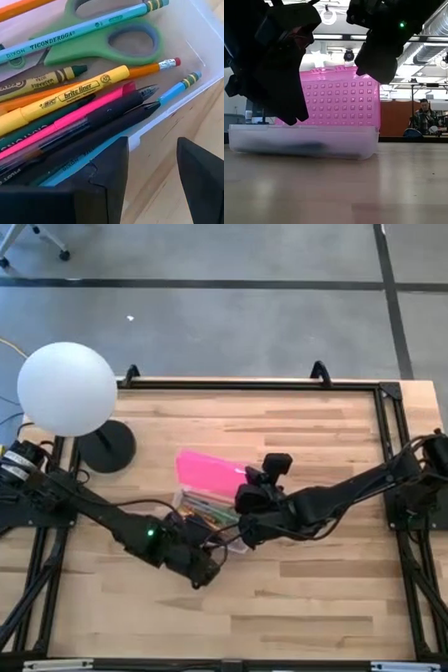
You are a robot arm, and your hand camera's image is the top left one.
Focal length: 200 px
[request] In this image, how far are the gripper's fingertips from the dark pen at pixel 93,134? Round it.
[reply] 4 cm.
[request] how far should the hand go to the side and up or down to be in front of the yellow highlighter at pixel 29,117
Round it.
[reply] Left: 7 cm, then up: 1 cm.
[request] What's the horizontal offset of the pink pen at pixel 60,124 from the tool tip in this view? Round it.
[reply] Left: 6 cm.
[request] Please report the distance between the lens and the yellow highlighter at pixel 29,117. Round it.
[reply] 12 cm.
